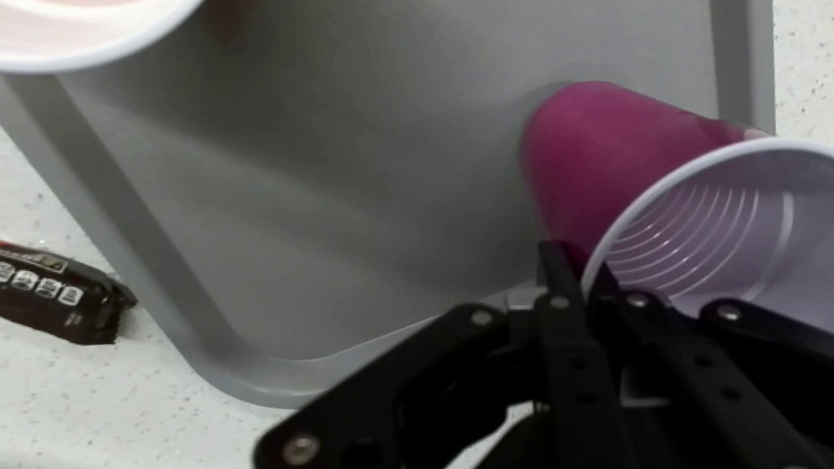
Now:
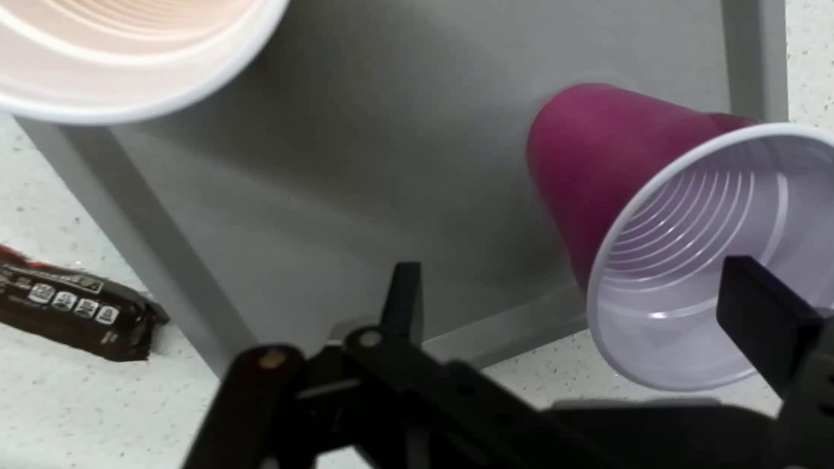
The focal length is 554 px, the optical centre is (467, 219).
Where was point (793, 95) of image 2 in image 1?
[780, 77]
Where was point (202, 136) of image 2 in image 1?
[169, 111]
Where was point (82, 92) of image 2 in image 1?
[13, 39]
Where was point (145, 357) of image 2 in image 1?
[112, 341]
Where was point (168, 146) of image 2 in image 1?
[134, 119]
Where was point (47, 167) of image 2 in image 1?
[6, 140]
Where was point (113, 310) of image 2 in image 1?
[77, 291]
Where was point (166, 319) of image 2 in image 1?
[134, 302]
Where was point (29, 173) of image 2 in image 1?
out of view
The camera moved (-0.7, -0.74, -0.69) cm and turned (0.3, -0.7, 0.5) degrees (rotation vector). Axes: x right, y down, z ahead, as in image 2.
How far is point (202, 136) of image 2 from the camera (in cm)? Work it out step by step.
In image 1: (169, 111)
Lens distortion: small
Corrected for the turn = (169, 111) rotated by (-0.3, 0.7, -0.5) degrees = (177, 117)
Disparity in x = 177 - 202 = -25 px
Pixels from centre = 177 - 467 = -290 px
Depth = (focal length · move right - pixels from centre · move ahead) / disparity = (554 · (-0.7) - (-290) · (-0.69)) / (-25) = (-387.8 - 200.1) / (-25) = -587.9 / (-25) = 23.5 cm
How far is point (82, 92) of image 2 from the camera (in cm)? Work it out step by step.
In image 1: (13, 39)
Lens distortion: small
Corrected for the turn = (13, 39) rotated by (-0.3, 0.7, -0.5) degrees = (23, 48)
Disparity in x = 23 - 82 = -59 px
Pixels from centre = 23 - 467 = -444 px
Depth = (focal length · move right - pixels from centre · move ahead) / disparity = (554 · (-0.7) - (-444) · (-0.69)) / (-59) = (-387.8 - 306.36) / (-59) = -694.16 / (-59) = 11.8 cm
